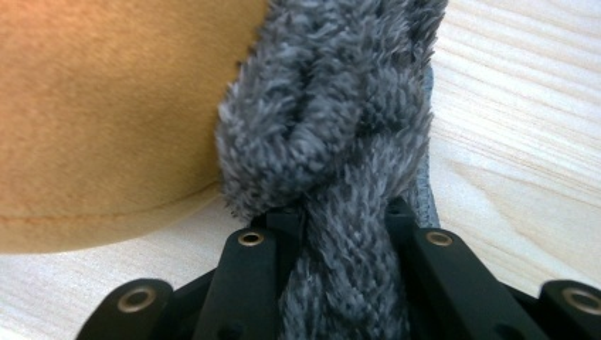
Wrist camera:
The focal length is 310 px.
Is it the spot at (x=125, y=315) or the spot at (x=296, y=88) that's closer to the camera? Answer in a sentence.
For the spot at (x=125, y=315) versus the spot at (x=296, y=88), closer to the camera is the spot at (x=125, y=315).

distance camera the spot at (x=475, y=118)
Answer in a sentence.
In this image, the depth of the spot at (x=475, y=118) is roughly 13.2 cm.

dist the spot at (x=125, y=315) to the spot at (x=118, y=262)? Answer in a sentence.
The distance from the spot at (x=125, y=315) to the spot at (x=118, y=262) is 6.9 cm.

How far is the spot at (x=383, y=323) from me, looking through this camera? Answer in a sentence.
The camera is separated from the spot at (x=383, y=323) by 6.6 cm.

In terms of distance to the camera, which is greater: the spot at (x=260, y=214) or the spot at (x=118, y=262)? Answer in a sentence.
Between the spot at (x=260, y=214) and the spot at (x=118, y=262), the greater distance from the camera belongs to the spot at (x=118, y=262).

